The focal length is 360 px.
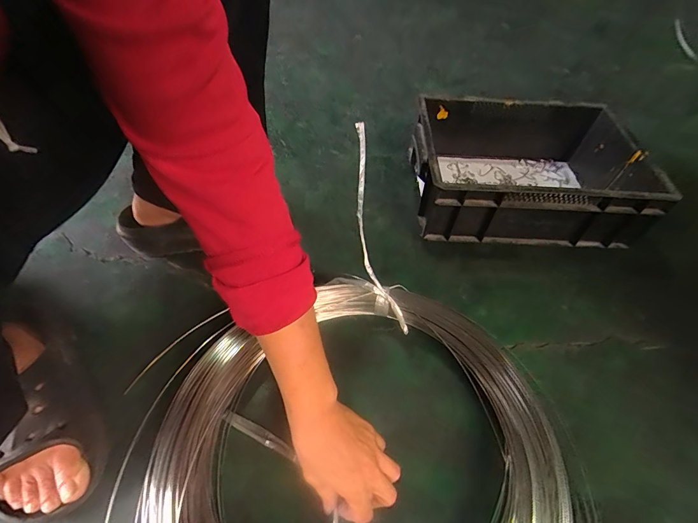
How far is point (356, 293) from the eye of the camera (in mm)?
451

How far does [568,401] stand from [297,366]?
0.342 meters

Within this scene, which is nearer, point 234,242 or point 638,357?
point 234,242

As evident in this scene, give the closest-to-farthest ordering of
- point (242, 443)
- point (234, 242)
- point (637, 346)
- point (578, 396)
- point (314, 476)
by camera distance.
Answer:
point (234, 242)
point (314, 476)
point (242, 443)
point (578, 396)
point (637, 346)

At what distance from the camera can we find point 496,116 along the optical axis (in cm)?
64.0

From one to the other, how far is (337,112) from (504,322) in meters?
0.554

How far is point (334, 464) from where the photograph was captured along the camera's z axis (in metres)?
0.319

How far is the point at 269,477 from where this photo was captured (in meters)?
0.379

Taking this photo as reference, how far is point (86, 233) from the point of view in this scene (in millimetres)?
579

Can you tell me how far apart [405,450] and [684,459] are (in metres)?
0.316

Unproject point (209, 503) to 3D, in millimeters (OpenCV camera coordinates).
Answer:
(-132, 230, 343)

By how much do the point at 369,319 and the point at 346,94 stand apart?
590 millimetres

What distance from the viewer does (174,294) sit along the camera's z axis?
1.679 ft

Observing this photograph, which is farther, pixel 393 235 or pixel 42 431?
pixel 393 235

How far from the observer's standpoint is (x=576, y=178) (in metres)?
0.677

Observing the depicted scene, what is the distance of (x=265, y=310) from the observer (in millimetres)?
282

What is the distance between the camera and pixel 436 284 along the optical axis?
53.5cm

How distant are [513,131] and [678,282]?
349 millimetres

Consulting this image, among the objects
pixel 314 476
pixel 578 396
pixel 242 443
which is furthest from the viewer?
pixel 578 396

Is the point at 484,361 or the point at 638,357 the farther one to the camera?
the point at 638,357

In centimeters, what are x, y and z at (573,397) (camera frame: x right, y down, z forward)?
(27.2, 16.5, 43.7)

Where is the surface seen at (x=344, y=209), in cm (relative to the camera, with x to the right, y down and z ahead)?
(-0.7, -8.7, 60.5)

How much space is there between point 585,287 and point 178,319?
0.586 meters
